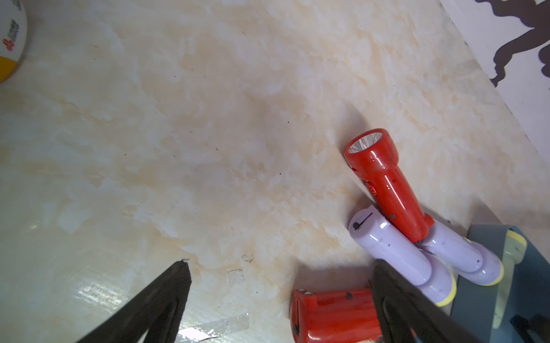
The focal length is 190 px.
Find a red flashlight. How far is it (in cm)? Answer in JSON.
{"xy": [371, 155], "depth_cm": 17.9}
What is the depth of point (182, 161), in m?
0.151
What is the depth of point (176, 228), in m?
0.145
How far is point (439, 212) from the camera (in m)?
0.267
